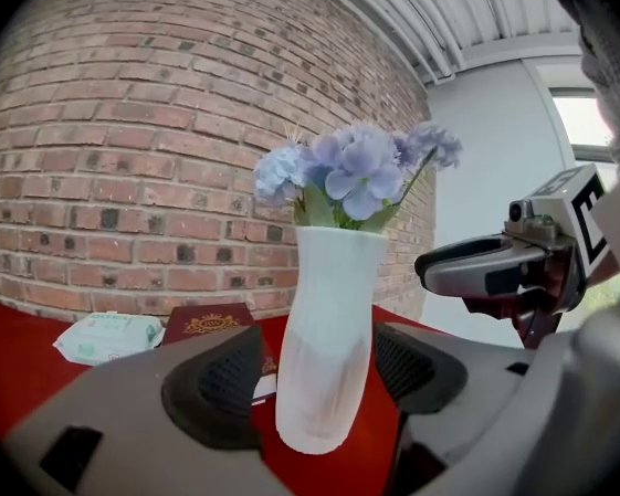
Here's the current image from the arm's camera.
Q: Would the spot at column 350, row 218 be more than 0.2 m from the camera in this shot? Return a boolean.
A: False
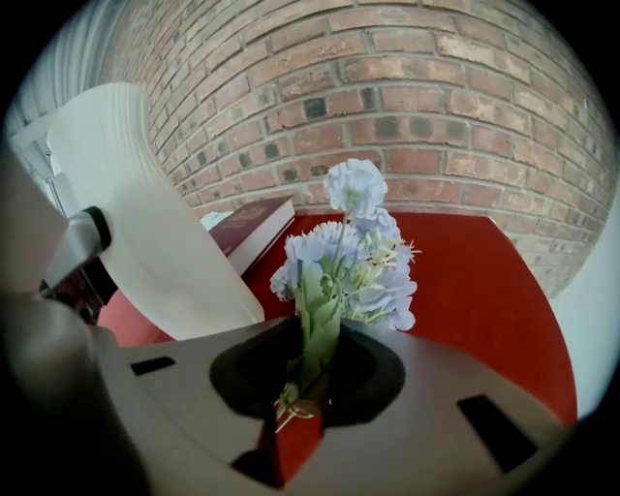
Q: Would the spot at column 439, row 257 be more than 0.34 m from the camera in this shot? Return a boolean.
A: False
